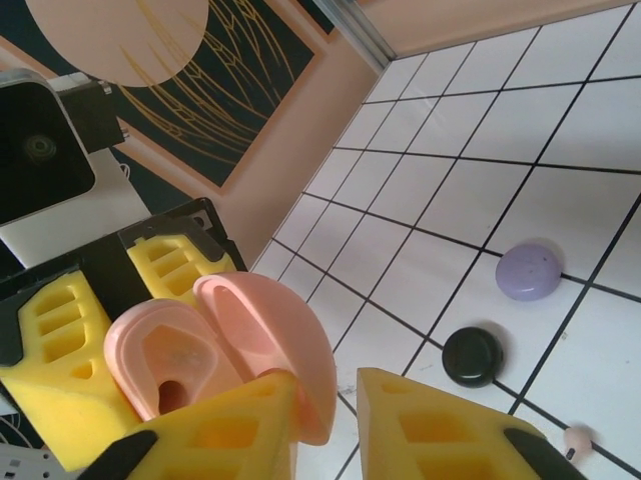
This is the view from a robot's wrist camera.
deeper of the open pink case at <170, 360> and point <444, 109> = Point <444, 109>
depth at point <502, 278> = 32.8 centimeters
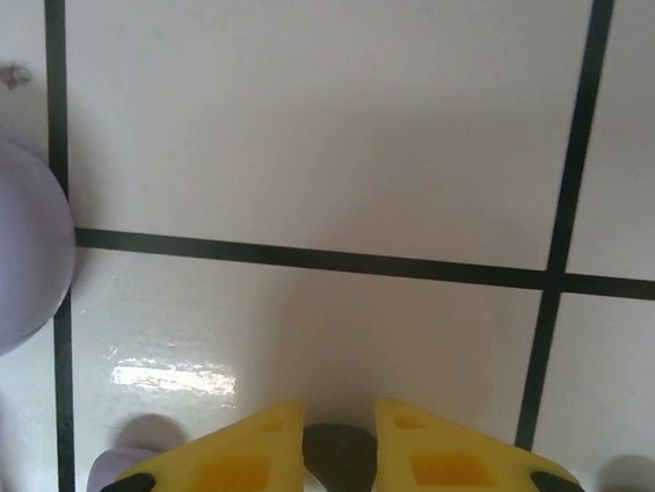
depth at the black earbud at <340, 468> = 9.3 centimeters
